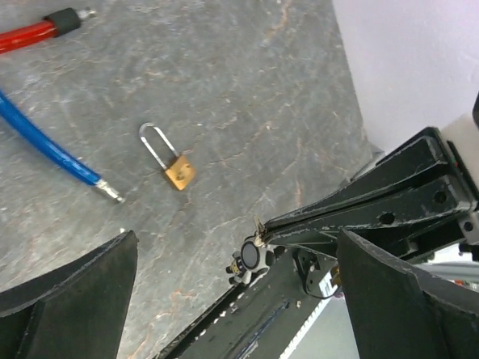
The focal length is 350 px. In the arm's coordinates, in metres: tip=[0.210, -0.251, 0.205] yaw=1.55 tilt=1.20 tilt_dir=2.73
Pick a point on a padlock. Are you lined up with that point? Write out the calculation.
Padlock: at (180, 173)
Going straight down, the gripper lands at: (70, 244)
Gap right in the image ≈ 0.099 m
Gap up in the image ≈ 0.073 m
Image right, in the arm's axes = (cos(yaw), sin(yaw)) = (cos(1.55), sin(1.55)) = (0.021, 1.000)
Image up, in the arm's axes = (-sin(yaw), cos(yaw)) = (-1.000, 0.021)
Move = gap right × image right + gap up × image up = 0.099 × (0.021, 1.000) + 0.073 × (-1.000, 0.021) = (-0.071, 0.101) m
Target = tip + move = (0.210, -0.251) + (-0.071, 0.101) = (0.139, -0.150) m
Distance to move = √((-0.071)² + 0.101²) = 0.123 m
Lined up (within 0.02 m)? 0.123 ≥ 0.02, so no
